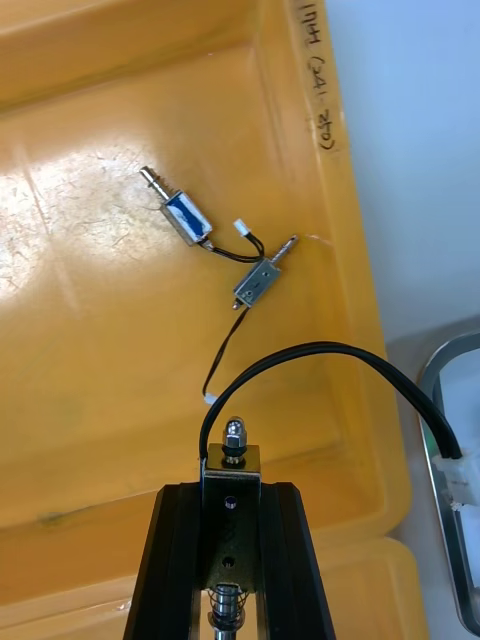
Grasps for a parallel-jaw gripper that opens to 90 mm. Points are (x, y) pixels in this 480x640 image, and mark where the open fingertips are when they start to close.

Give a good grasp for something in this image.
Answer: [[167, 248], [219, 204]]

